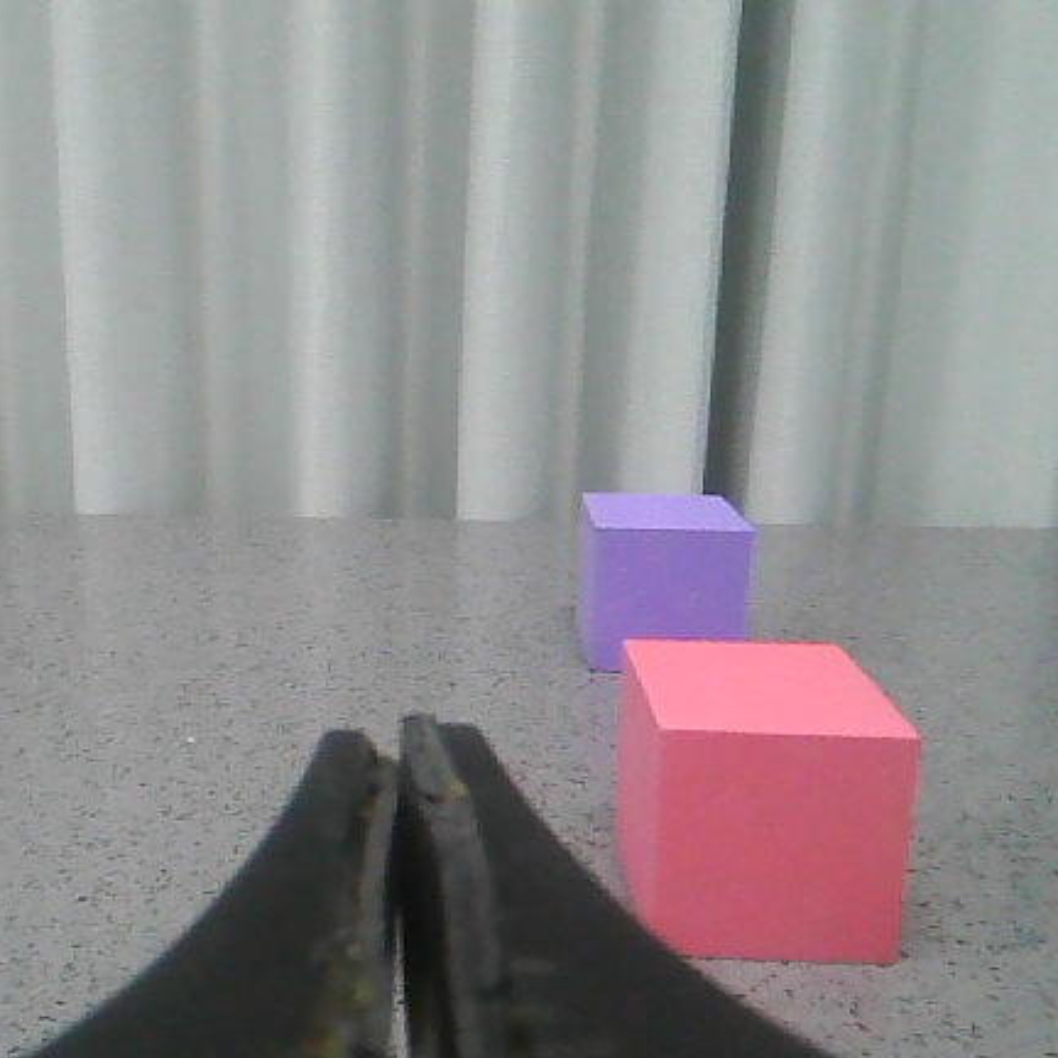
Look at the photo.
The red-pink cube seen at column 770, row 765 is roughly 7.5 centimeters across.
